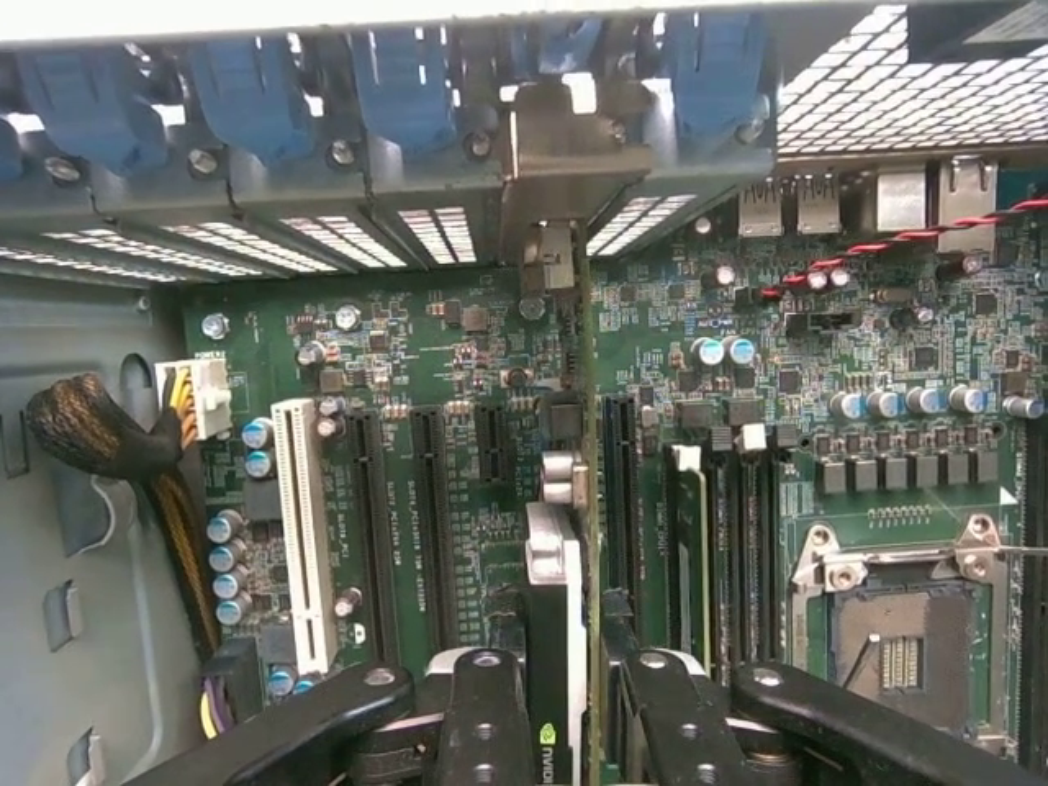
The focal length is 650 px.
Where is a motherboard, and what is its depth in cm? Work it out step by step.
Location: (813, 438)
Opposite edges: (203, 461), (1026, 489)
Size in pixels = √((1026 - 203)² + (489 - 461)²) = 823 px
Real size ≈ 27.8 cm
Distance = focal length × real size / size in pixels = 650 × 27.8 / 823 = 22.0 cm
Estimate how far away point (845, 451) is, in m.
0.216
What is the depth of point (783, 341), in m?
0.211
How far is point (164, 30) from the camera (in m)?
0.057
